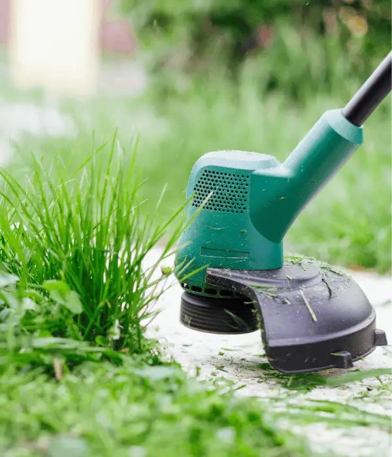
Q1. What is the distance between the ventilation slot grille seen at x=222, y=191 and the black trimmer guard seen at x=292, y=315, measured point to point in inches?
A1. 6.1 in

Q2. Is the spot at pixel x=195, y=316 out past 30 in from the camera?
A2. yes

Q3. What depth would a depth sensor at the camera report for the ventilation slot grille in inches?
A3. 43.9 in

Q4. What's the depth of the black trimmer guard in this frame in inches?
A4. 41.7 in

